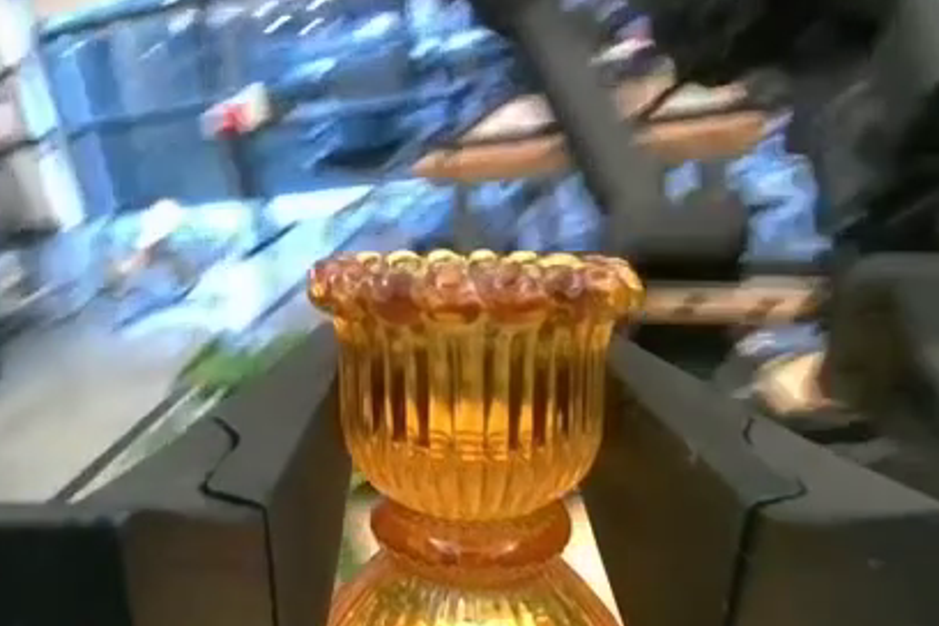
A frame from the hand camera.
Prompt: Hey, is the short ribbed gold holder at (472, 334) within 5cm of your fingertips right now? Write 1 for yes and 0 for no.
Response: 1

